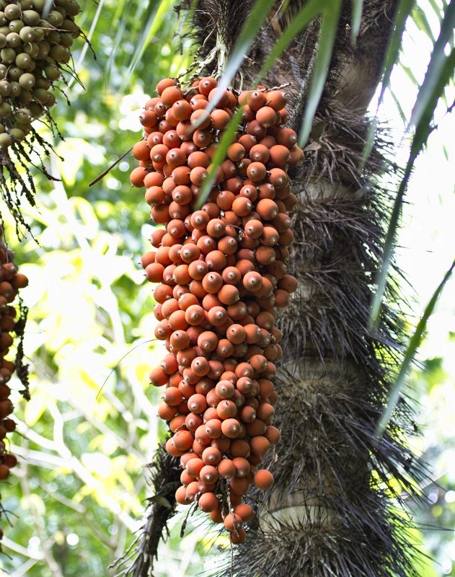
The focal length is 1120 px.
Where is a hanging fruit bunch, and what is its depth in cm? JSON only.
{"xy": [217, 283], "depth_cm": 115.4}
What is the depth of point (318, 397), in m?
1.52
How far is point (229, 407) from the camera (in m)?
1.12
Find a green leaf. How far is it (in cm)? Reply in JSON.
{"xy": [389, 249], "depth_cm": 92.0}
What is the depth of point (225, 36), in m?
1.33
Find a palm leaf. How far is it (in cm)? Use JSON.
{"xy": [219, 156], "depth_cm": 89.2}
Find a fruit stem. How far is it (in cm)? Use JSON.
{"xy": [221, 55], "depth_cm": 134.7}
